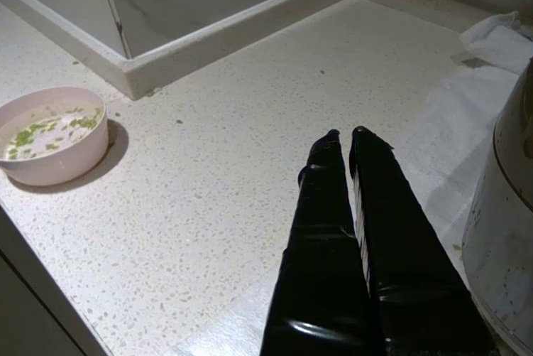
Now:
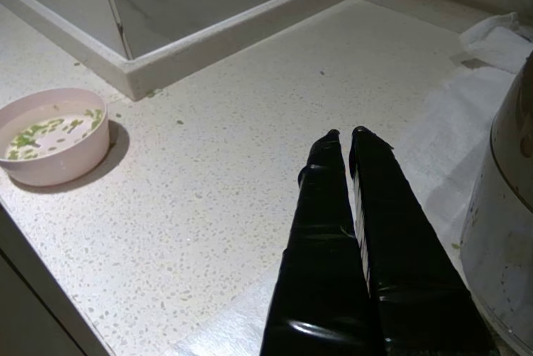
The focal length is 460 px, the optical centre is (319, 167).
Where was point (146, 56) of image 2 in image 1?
[145, 55]
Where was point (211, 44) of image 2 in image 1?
[210, 43]
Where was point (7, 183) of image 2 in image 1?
[5, 183]
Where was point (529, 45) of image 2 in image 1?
[531, 44]
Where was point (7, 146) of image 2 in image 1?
[6, 145]
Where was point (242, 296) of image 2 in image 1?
[242, 297]
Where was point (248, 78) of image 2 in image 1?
[248, 77]
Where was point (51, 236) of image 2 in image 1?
[50, 236]
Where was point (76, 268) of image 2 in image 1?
[75, 269]
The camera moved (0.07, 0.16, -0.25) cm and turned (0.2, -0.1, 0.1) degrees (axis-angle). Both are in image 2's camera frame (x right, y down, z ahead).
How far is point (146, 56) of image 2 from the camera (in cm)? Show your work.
Same point in image 1: (145, 55)
Lens distortion: small
Without the rotation = (145, 55) rotated by (-0.2, 0.1, -0.1) degrees = (146, 57)
Disparity in y = 57 − 56 = 1 px, too small to triangulate
Estimated depth ≈ 55.1 cm
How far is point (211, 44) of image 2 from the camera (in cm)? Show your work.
Same point in image 1: (210, 43)
Lens distortion: small
Without the rotation = (210, 43) rotated by (-0.2, 0.1, -0.1) degrees = (211, 45)
Disparity in y = 45 − 44 = 1 px, too small to triangulate
Estimated depth ≈ 60.4 cm
